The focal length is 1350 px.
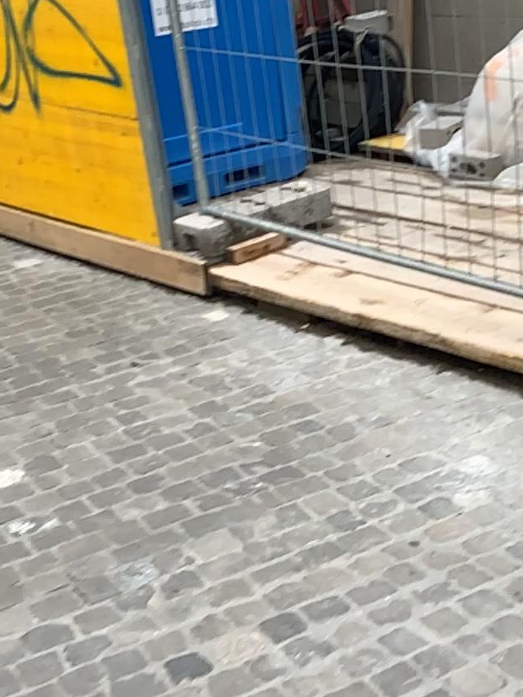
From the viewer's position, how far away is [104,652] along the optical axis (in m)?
2.82

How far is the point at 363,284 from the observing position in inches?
175

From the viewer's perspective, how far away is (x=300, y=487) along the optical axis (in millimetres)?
3425

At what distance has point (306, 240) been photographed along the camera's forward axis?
4990 millimetres

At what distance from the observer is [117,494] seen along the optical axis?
3.55m

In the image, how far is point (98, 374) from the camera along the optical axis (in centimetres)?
440

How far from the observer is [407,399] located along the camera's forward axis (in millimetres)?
3856
